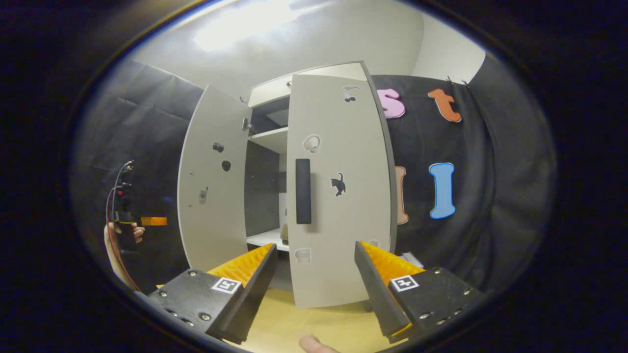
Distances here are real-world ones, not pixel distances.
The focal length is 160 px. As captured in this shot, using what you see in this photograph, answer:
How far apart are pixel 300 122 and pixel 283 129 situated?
20.5cm

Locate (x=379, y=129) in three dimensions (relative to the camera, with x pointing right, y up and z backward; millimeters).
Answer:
(182, 165, -403)

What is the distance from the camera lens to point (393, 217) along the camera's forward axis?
0.373 metres

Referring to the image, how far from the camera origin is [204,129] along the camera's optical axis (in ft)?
1.249

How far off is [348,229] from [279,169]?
22.66 inches

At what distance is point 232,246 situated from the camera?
1.475ft

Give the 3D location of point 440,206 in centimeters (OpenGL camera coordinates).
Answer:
(65.6, -15.6, -62.1)

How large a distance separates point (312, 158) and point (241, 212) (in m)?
0.364

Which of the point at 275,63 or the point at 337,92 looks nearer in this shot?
the point at 337,92

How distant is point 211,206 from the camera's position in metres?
0.404

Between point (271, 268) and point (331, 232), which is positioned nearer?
point (271, 268)

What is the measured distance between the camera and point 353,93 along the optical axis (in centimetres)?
41.2

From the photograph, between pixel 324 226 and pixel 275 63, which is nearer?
pixel 324 226

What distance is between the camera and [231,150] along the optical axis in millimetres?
499

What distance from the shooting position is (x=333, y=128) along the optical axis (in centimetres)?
39.1

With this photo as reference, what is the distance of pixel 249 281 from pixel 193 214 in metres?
0.398

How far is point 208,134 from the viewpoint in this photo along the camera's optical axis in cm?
39.6

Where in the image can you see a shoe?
(284, 234)

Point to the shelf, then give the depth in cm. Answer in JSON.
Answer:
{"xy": [262, 239], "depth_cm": 56.3}
